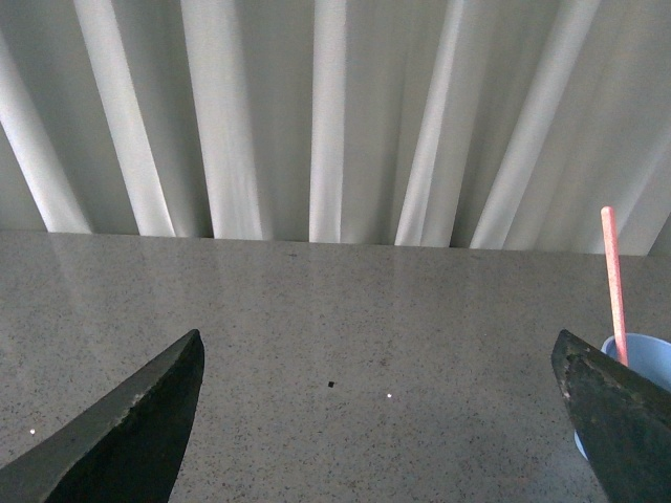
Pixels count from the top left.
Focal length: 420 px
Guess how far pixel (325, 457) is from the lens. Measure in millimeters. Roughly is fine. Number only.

356

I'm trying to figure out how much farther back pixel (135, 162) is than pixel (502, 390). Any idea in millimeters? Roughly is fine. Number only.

173

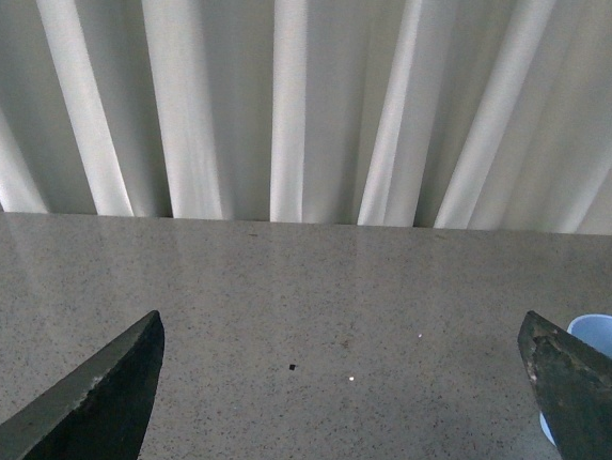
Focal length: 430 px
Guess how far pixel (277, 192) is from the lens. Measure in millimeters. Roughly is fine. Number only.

644

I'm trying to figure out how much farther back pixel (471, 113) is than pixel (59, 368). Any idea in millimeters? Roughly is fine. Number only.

184

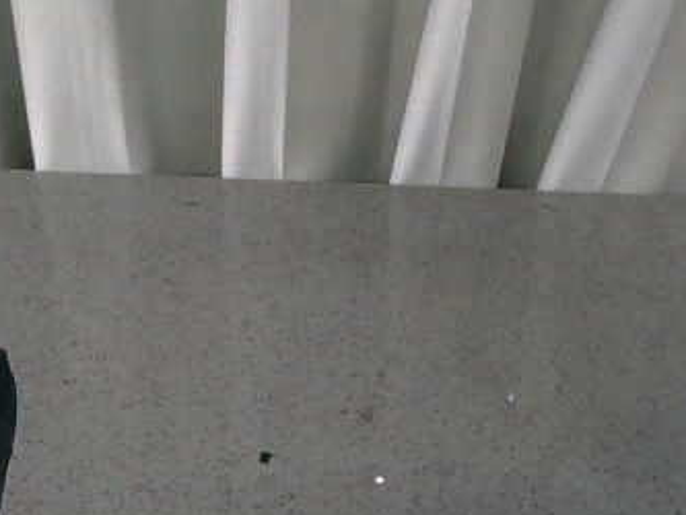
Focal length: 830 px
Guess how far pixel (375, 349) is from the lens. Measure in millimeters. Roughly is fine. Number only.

505

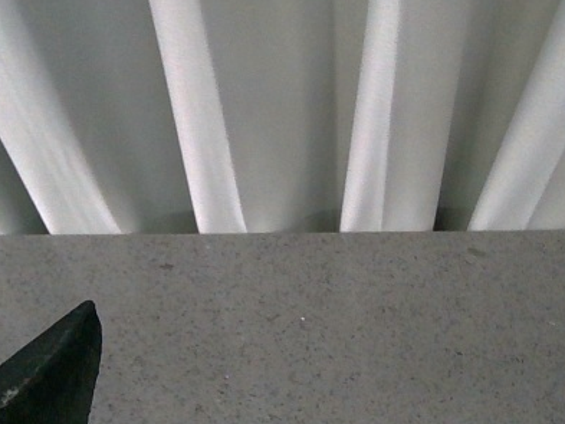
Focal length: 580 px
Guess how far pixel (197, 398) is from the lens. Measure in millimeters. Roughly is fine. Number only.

430

